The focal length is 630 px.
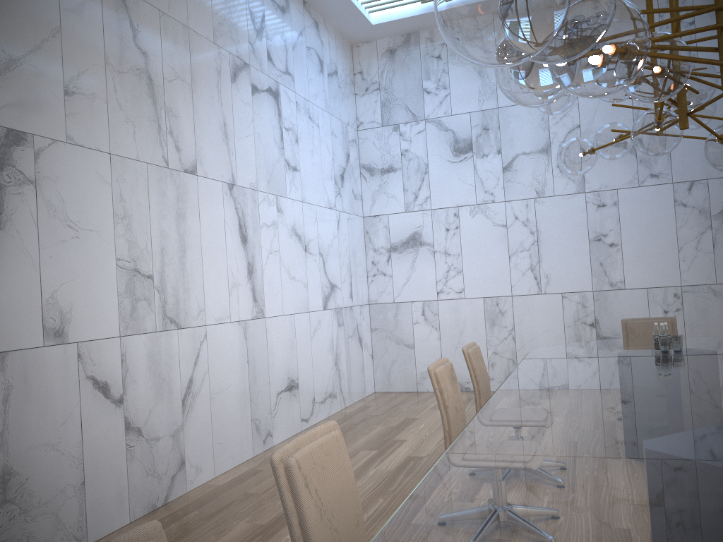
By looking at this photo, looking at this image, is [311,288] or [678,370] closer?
[678,370]

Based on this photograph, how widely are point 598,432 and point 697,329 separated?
19.3ft

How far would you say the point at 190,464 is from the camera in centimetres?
485

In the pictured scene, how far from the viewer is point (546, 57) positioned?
1566 millimetres

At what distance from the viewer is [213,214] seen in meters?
5.40

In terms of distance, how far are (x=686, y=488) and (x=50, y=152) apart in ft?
12.2

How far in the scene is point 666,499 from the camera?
1.70 m

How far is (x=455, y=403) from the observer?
12.3 feet

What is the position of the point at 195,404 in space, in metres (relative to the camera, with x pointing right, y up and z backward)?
(-1.31, -1.06, -4.97)

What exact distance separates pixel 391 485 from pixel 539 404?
192 centimetres

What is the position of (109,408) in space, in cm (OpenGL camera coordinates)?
(-165, -90, -409)

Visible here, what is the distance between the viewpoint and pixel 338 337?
25.5 ft

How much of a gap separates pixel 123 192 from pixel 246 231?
164 centimetres

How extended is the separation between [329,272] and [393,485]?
349cm

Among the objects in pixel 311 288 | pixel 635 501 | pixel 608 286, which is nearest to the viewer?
pixel 635 501

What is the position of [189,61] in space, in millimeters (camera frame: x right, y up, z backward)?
(-1436, 1754, -5229)

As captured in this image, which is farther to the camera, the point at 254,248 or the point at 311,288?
the point at 311,288

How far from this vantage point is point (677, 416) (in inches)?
104

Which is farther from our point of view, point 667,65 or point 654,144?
point 654,144

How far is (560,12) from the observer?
126 cm

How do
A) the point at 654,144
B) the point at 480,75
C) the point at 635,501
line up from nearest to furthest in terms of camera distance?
the point at 635,501 < the point at 654,144 < the point at 480,75

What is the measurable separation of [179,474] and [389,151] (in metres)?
5.52

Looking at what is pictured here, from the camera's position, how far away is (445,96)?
337 inches
